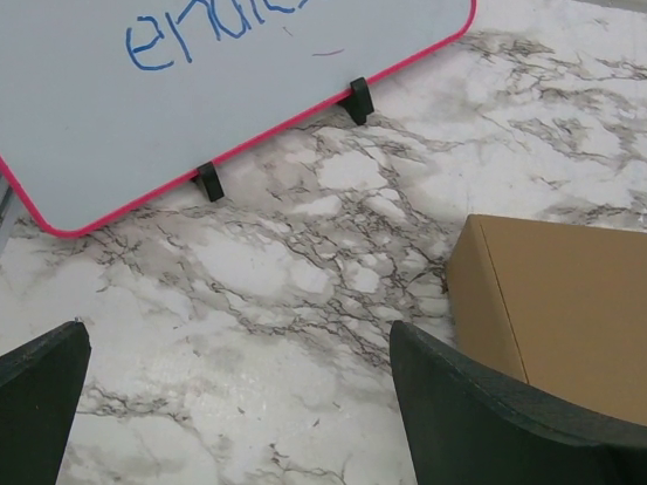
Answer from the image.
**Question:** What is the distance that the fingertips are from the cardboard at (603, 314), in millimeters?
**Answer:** Around 272mm.

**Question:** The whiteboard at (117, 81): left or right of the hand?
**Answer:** Left.

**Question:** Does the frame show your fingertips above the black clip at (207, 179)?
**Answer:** No.

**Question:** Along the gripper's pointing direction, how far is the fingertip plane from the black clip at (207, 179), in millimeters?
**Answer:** Around 231mm.

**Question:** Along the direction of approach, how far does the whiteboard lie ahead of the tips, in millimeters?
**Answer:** Around 250mm.

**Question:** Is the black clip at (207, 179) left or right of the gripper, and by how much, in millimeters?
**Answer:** 34mm left.

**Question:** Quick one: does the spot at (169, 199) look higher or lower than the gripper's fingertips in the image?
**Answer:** Higher.

